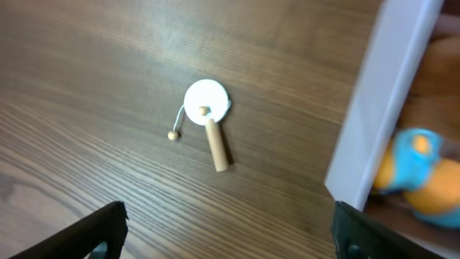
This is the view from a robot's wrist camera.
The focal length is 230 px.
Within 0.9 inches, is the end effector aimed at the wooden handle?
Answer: No
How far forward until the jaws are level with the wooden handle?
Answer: 6.1 inches
